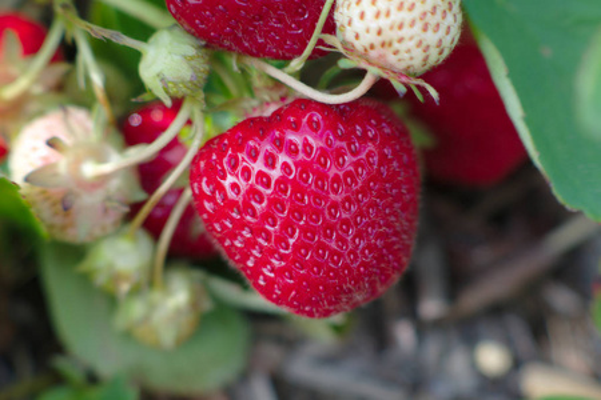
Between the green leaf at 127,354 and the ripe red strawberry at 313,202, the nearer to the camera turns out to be the ripe red strawberry.
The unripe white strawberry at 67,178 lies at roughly 7 inches from the camera.
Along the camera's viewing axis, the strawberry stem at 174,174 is 6 inches out.
